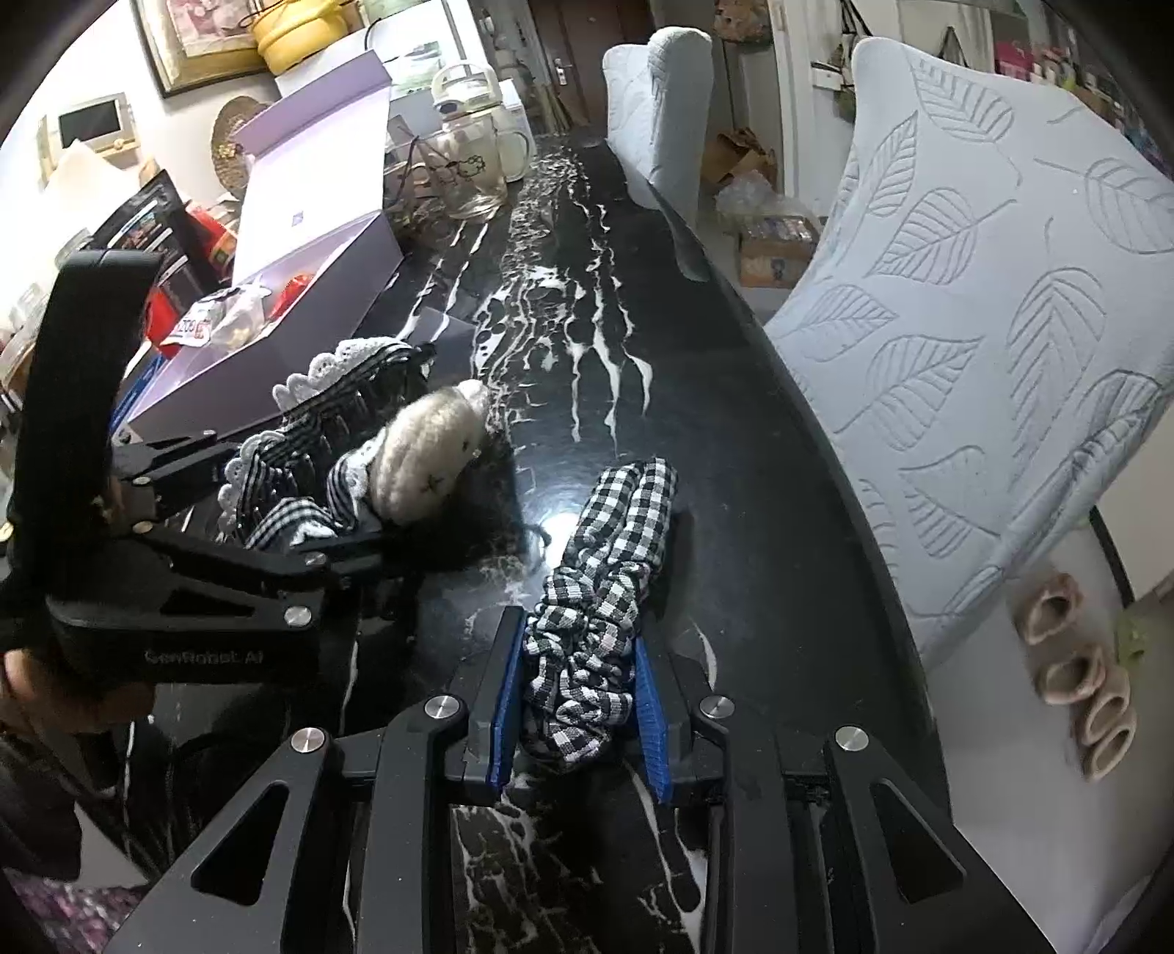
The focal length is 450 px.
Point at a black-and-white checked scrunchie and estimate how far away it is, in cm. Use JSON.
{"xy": [608, 573], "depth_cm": 11.6}
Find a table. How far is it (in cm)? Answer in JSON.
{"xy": [587, 293], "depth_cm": 25.5}
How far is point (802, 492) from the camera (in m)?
0.149
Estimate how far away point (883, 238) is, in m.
0.305
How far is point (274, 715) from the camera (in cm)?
13.3
